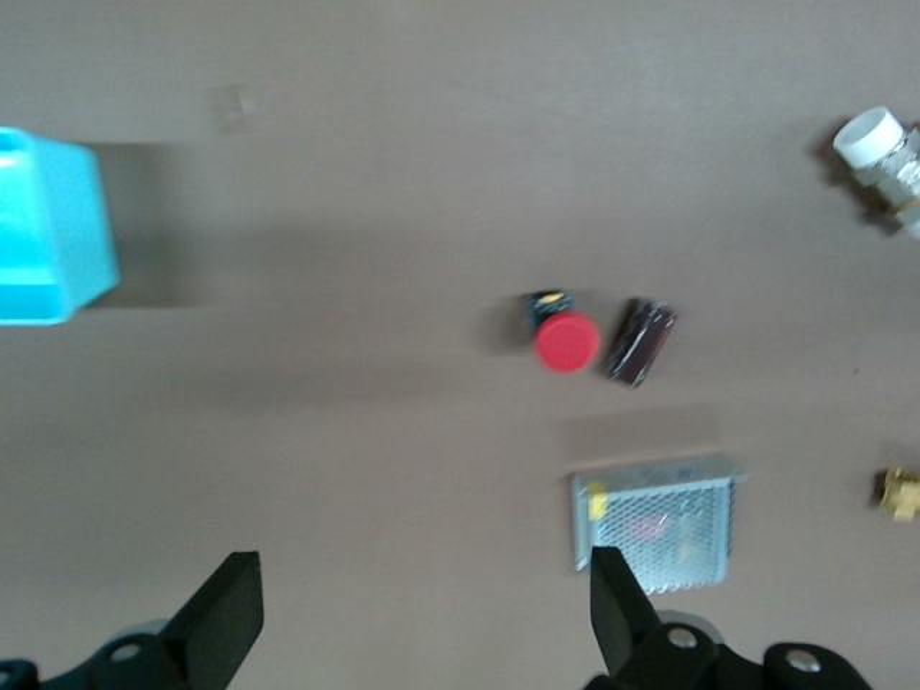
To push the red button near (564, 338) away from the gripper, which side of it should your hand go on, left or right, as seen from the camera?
left
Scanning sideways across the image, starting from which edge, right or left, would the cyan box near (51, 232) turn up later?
right
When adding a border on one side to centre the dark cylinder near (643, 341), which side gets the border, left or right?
right
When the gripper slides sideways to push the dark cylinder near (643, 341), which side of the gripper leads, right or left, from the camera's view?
right
